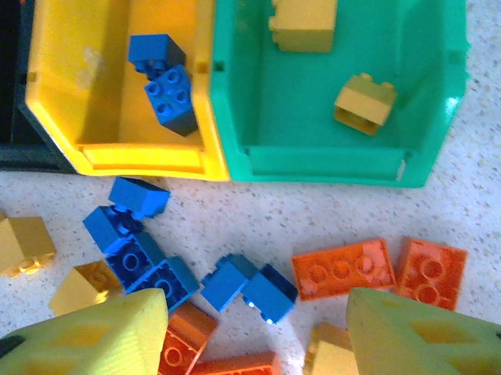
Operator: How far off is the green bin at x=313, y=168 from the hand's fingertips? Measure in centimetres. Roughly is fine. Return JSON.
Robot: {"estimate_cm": 11}
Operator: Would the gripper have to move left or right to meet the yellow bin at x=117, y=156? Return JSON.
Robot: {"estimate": "left"}
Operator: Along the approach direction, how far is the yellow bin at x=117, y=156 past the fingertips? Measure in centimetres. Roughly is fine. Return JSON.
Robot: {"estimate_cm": 14}
